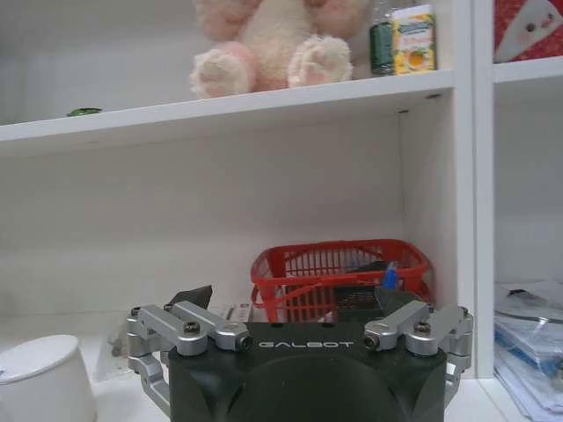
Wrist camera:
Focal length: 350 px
<question>Find the depth of the red basket at 339,277. No need to be exact.</question>
<answer>44 centimeters</answer>
<question>Am I right that pixel 16,409 is closer to the camera than the plush bear at 268,40, or not?</question>
<answer>yes</answer>
<question>Which is nearer to the camera, would you say: pixel 554,346 or pixel 95,170?</question>
<answer>pixel 554,346</answer>
<question>Please compare pixel 222,226 and pixel 379,88 and say which is nearer to the camera.</question>
<answer>pixel 379,88</answer>
<question>which is deeper pixel 245,229 or pixel 471,83</question>
<answer>pixel 245,229</answer>
<question>Determine the distance from the plush bear at 268,40 to pixel 222,226. No need to be exact.</question>
<answer>33 centimeters</answer>
<question>How far is pixel 471,83 to the red basket at 339,277? No need to be exact.</question>
<answer>26 centimeters</answer>
